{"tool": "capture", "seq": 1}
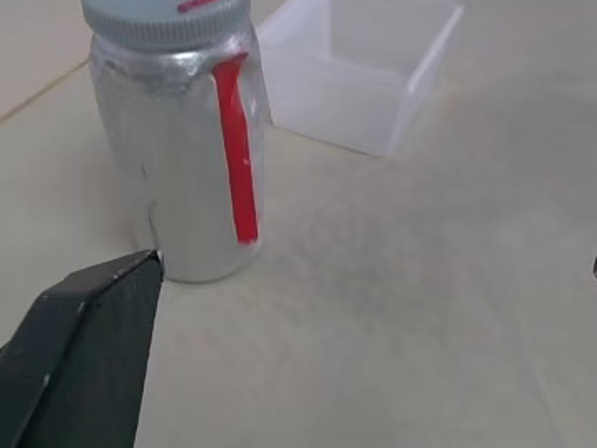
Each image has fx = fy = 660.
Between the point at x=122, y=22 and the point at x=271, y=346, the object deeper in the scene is the point at x=271, y=346.
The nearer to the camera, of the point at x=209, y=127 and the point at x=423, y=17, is the point at x=209, y=127.
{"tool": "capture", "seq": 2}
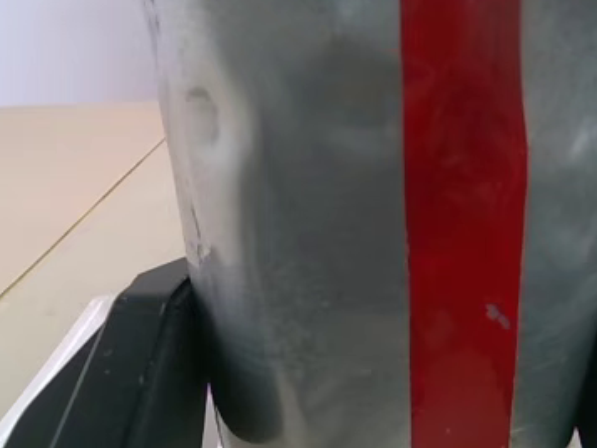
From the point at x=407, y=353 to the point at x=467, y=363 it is 0.006 meters.
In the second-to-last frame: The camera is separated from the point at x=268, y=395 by 0.215 meters.
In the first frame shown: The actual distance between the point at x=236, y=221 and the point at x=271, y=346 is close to 0.046 meters.
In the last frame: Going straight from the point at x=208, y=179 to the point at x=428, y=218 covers 0.022 meters.
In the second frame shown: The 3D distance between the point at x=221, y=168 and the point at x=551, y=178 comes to 0.031 meters.
